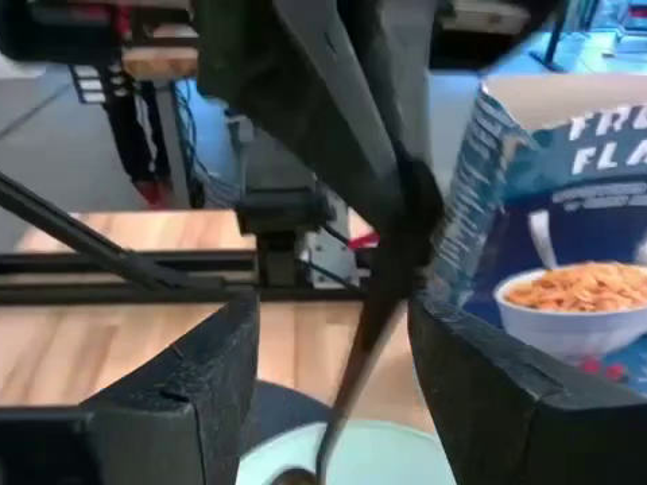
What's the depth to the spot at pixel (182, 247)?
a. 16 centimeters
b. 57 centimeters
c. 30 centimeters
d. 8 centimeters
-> b
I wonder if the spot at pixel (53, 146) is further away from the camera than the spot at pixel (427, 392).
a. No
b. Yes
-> b
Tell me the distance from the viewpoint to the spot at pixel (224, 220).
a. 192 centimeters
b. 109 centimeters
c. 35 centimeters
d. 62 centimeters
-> d
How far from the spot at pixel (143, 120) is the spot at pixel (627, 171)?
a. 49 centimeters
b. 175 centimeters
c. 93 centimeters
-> b
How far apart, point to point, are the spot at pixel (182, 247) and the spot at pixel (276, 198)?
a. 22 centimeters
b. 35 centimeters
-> a
